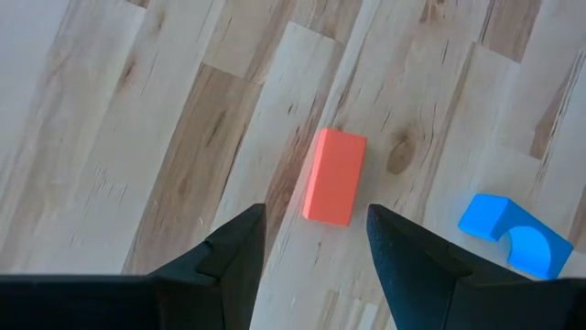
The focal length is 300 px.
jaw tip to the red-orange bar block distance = 8 cm
